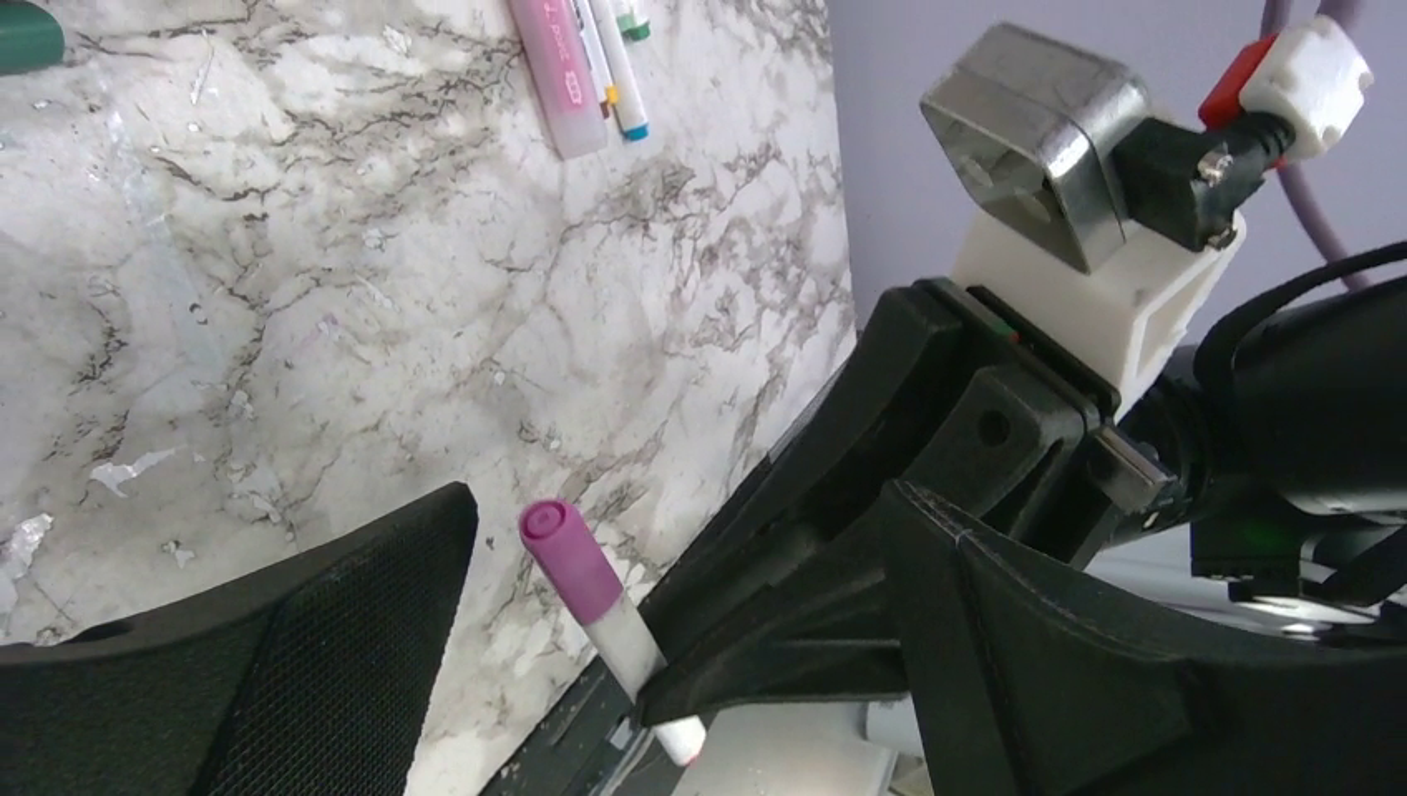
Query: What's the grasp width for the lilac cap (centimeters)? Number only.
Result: 1.2
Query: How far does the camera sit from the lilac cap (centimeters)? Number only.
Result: 14.0
